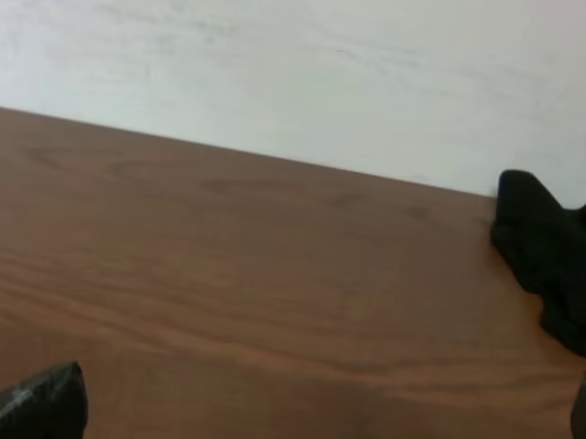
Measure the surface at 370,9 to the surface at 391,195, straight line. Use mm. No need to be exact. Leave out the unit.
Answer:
207
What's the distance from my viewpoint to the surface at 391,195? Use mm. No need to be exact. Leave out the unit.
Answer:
577
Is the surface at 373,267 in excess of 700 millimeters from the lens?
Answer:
No
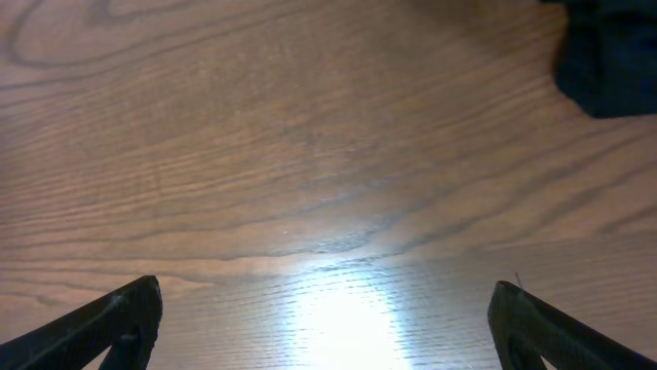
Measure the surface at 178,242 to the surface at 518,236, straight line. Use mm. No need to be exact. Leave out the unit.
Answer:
267
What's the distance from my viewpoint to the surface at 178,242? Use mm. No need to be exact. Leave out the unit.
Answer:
289
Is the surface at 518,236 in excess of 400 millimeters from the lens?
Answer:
No
